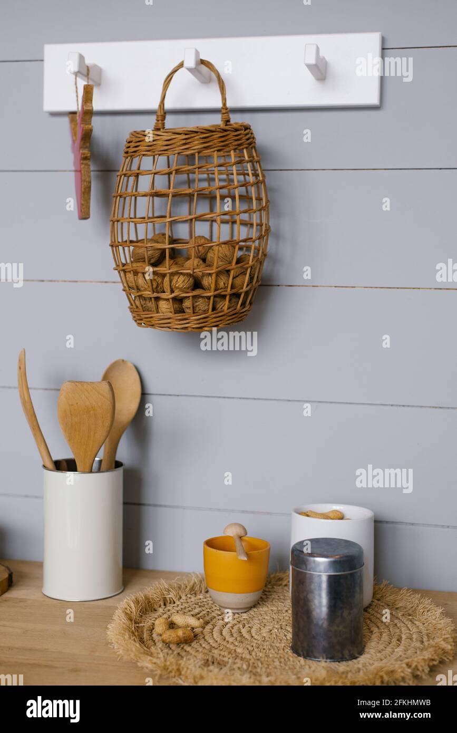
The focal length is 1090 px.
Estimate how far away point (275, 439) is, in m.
1.426
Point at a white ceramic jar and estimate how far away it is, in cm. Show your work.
Pixel: (82, 533)
Edge pixels: (80, 600), (97, 458)
Size in the image = sqrt((97 - 80)^2 + (600 - 458)^2) = 143 px
Physical size: about 17.6 cm
Distance from the camera = focal length * physical size / size in the image = 1090 * 17.6 / 143 = 134.2 cm
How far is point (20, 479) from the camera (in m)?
1.499
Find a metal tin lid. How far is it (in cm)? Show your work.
Pixel: (327, 556)
Edge pixels: (291, 555), (362, 556)
Size in the image = sqrt((362 - 291)^2 + (556 - 555)^2) = 71 px
Physical size: about 7.7 cm
Distance from the camera = focal length * physical size / size in the image = 1090 * 7.7 / 71 = 118.2 cm
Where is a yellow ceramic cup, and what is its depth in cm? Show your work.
Pixel: (235, 571)
Edge pixels: (232, 537), (240, 612)
Size in the image = sqrt((240 - 232)^2 + (612 - 537)^2) = 75 px
Physical size: about 8.8 cm
Distance from the camera = focal length * physical size / size in the image = 1090 * 8.8 / 75 = 127.9 cm
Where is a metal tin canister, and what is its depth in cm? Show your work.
Pixel: (327, 599)
Edge pixels: (326, 537), (329, 661)
Size in the image = sqrt((329 - 326)^2 + (661 - 537)^2) = 124 px
Physical size: about 13.2 cm
Distance from the camera = focal length * physical size / size in the image = 1090 * 13.2 / 124 = 116.0 cm
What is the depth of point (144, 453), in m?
1.460
